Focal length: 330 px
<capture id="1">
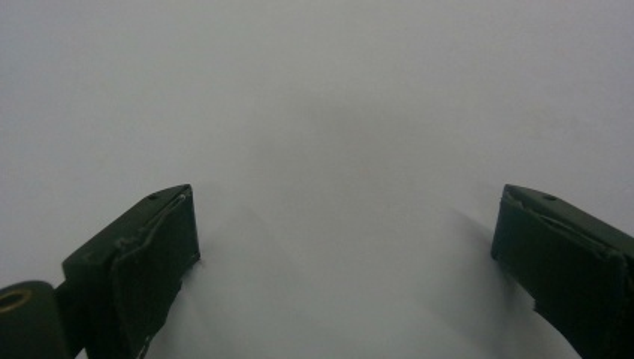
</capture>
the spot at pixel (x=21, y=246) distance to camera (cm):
11
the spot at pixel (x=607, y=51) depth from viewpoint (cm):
15
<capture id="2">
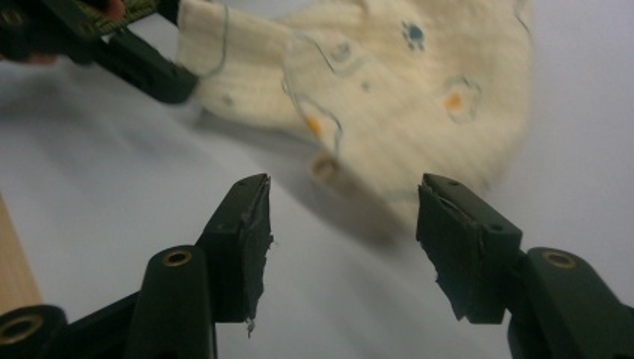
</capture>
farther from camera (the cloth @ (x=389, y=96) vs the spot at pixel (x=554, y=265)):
cloth @ (x=389, y=96)
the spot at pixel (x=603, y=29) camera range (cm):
23
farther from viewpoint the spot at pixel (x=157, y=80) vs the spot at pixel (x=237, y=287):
spot at pixel (x=157, y=80)
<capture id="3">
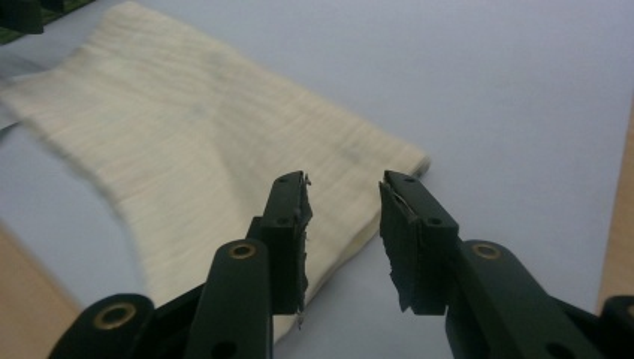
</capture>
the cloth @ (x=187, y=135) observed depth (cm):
22
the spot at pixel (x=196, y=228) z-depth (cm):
17
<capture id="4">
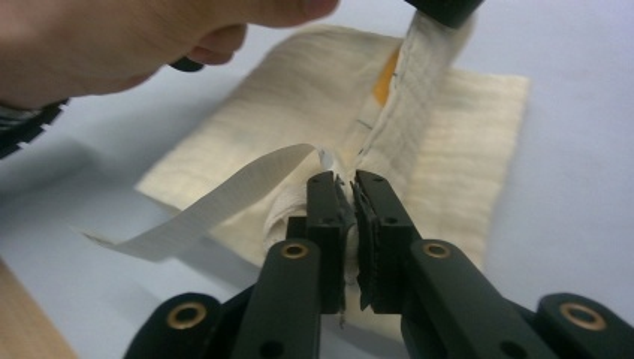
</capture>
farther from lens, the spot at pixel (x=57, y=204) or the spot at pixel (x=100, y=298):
spot at pixel (x=57, y=204)
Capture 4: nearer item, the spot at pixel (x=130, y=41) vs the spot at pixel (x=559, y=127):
spot at pixel (x=130, y=41)
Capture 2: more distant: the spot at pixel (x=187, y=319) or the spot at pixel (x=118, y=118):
spot at pixel (x=118, y=118)
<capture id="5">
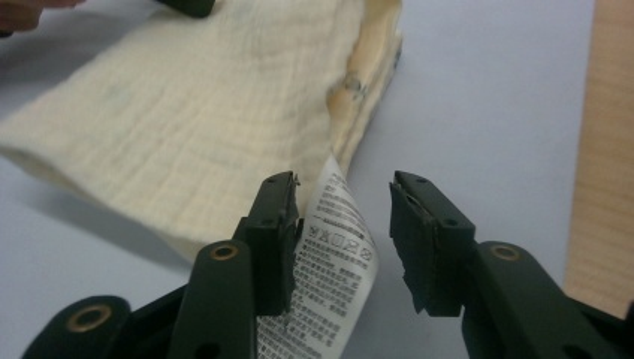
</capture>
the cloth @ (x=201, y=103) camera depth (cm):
18
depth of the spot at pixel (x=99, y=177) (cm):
15
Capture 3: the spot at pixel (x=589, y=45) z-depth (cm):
23
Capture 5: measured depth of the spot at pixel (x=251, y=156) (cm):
17
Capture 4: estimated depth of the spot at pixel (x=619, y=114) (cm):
16
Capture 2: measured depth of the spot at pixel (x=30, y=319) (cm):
5
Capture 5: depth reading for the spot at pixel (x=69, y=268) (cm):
14
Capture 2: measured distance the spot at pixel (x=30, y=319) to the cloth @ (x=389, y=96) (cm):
16
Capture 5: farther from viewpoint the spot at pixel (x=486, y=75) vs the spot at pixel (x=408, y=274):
spot at pixel (x=486, y=75)
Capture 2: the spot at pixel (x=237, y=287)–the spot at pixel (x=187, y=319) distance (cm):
2
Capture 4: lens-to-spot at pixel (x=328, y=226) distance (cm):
8
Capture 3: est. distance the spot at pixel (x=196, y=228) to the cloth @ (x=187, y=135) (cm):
7
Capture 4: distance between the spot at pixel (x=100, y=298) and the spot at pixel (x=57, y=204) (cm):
8
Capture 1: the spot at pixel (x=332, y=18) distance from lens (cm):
16
